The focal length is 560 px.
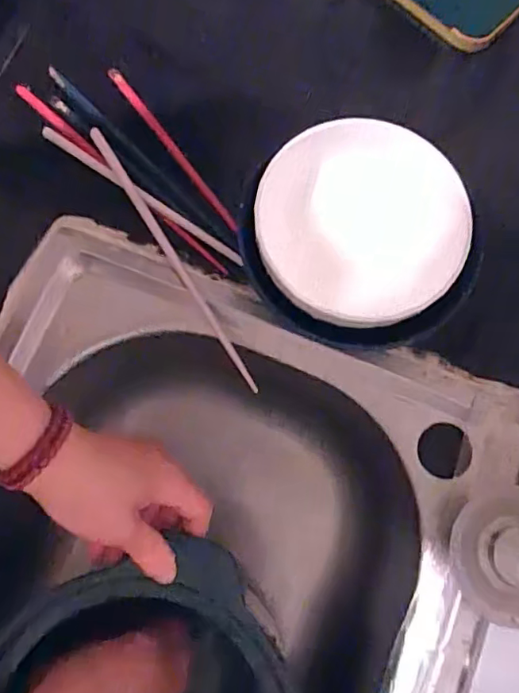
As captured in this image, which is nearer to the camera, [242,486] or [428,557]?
[428,557]

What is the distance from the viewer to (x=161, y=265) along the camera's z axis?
435 mm

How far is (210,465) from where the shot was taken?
0.525 meters

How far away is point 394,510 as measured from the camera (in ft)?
1.551

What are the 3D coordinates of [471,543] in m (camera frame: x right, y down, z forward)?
(0.145, 0.134, 0.379)

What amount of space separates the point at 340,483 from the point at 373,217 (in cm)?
23.2

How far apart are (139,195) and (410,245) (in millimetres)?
218

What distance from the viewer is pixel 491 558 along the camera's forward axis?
1.214ft

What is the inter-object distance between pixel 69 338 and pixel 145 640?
0.244 metres

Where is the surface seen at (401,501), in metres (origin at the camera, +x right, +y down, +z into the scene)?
(0.121, 0.131, 0.471)

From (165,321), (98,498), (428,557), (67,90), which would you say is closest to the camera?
(98,498)

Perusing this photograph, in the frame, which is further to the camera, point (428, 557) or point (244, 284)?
point (244, 284)

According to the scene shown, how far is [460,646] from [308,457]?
0.190 m

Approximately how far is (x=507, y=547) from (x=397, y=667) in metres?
0.111

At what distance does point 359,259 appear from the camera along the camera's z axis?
0.433m

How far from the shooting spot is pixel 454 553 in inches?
15.04

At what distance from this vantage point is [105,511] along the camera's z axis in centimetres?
33.1

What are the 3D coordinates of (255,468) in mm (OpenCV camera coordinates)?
(-4, 113, 517)

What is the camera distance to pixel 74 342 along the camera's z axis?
422 millimetres

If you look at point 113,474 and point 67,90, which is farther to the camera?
point 67,90

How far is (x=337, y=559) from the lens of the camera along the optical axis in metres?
0.486

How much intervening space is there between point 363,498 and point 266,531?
0.095 metres

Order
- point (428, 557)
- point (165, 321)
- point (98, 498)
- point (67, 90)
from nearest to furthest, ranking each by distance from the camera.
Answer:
1. point (98, 498)
2. point (428, 557)
3. point (165, 321)
4. point (67, 90)
